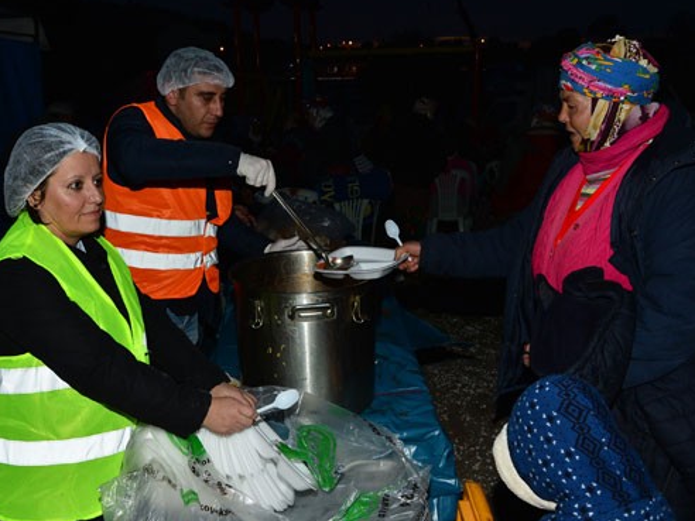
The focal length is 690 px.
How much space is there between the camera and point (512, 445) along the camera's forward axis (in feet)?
4.32

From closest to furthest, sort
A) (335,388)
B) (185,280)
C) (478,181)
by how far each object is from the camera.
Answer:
1. (335,388)
2. (185,280)
3. (478,181)

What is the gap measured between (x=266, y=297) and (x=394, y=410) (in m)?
0.83

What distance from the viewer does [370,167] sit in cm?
656

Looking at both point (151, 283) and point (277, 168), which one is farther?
point (277, 168)

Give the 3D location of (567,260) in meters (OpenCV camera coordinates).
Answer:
(0.63, 0.00, 1.97)

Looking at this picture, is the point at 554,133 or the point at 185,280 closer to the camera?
the point at 185,280

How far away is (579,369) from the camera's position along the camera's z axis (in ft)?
5.40

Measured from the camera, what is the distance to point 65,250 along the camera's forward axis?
5.50ft

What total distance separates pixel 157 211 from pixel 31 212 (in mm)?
961

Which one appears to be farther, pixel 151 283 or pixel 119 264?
pixel 151 283

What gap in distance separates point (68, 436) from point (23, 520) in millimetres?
241

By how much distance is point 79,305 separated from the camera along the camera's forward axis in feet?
5.32

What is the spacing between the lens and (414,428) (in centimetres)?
262

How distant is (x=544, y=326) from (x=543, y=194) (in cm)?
57

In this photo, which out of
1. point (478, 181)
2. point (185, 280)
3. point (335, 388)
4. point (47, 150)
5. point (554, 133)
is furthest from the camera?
point (478, 181)

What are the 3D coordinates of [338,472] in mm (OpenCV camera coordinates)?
(-25, 584, 1888)

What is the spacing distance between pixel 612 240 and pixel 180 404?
3.96ft

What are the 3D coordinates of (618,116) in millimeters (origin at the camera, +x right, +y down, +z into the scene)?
(741, -395, 1881)

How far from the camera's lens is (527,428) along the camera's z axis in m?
1.26

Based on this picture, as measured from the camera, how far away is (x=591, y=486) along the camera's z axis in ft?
3.96

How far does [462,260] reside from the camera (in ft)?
8.14

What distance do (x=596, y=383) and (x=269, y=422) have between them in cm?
98
